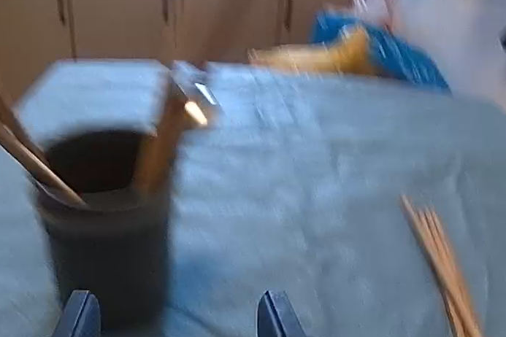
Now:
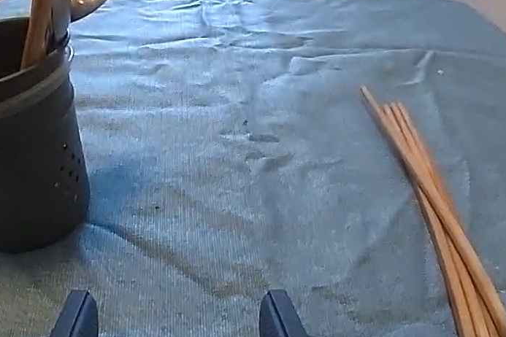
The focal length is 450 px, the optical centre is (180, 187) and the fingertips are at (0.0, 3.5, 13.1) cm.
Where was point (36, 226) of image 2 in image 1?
[122, 307]
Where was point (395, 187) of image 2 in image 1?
[427, 292]
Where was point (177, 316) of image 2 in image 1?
out of view
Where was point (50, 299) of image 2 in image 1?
out of view
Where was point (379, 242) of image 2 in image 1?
out of view
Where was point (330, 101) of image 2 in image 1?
[374, 207]
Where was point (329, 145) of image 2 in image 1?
[373, 251]
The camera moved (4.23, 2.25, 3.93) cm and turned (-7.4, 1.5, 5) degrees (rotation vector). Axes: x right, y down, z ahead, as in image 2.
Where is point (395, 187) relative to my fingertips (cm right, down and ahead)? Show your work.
Match in image 1: (427, 292)
Lens distortion: too large to triangulate
Estimated depth ≈ 25.5 cm
Right of the camera ≈ 13.3 cm
Down from the camera ≈ 0.0 cm
From the fingertips = (right, down, depth) - fingertips = (13.3, 0.0, 25.5) - (0.0, 3.5, 13.1) = (13.3, -3.5, 12.4) cm
If I closed now, would that point be between the fingertips? no
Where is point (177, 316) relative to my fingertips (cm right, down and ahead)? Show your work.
Match in image 1: out of view, so can't triangulate
Estimated depth ≈ 19.8 cm
Right of the camera ≈ -0.1 cm
Down from the camera ≈ 5.9 cm
From the fingertips = (right, down, depth) - fingertips = (-0.1, 5.9, 19.8) - (0.0, 3.5, 13.1) = (-0.1, 2.4, 6.7) cm
If I closed now, would that point be between the fingertips? no
